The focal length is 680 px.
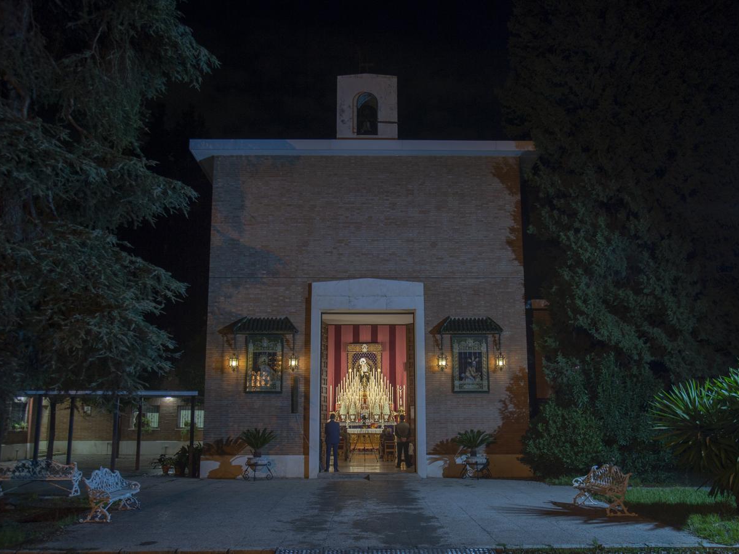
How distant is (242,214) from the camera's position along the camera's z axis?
715 inches

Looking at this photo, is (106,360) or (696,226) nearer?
(106,360)

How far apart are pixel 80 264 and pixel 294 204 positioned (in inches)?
324

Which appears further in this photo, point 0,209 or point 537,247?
point 537,247

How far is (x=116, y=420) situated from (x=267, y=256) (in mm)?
5441

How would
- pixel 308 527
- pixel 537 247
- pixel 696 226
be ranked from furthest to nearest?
pixel 537 247 > pixel 696 226 > pixel 308 527

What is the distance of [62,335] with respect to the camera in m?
10.0

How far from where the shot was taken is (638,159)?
17.2m

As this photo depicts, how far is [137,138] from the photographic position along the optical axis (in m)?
15.0

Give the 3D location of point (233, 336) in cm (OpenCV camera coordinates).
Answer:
(-349, 153, 1757)

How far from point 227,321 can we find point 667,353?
1092cm

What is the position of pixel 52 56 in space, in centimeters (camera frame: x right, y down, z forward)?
(-570, -397, 1231)

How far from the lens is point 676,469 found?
16.4 metres

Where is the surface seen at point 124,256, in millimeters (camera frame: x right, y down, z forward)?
(-4138, -337, 11539)

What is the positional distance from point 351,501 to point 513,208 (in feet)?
30.2

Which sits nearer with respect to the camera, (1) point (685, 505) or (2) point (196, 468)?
(1) point (685, 505)

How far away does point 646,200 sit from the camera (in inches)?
674

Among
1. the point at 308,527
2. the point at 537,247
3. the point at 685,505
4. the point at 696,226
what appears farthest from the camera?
the point at 537,247

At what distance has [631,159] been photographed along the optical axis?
1733 centimetres

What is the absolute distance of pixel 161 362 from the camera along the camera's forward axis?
36.4 feet

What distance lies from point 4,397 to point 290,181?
384 inches

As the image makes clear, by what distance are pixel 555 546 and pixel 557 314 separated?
9.41 meters

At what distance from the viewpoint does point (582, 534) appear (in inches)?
372
